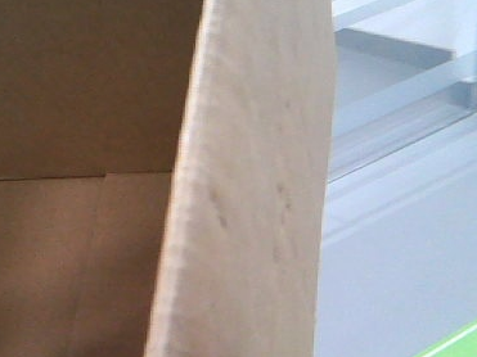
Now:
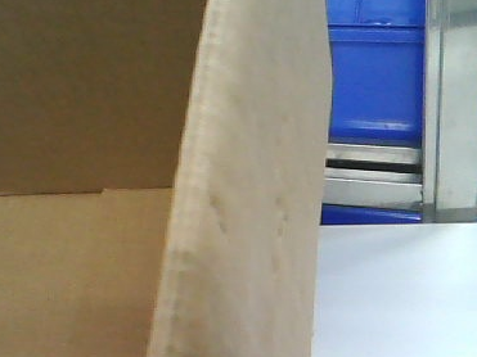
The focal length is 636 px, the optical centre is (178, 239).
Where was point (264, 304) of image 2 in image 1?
[269, 297]
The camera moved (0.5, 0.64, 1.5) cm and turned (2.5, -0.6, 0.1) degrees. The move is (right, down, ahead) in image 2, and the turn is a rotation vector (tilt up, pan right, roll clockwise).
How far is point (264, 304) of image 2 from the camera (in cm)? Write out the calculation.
In image 1: (269, 297)
Lens distortion: small
Without the rotation = (269, 297) rotated by (-2.5, 0.6, -0.1) degrees = (276, 325)
Disparity in y = 325 - 304 = 21 px
Pixels from centre = 325 - 239 = 86 px
Depth = (focal length * move down - pixels from centre * move ahead) / disparity = (636 * 0.64 - 86 * 1.5) / 21 = (407.04 - 129) / 21 = 278.04 / 21 = 13.2 cm
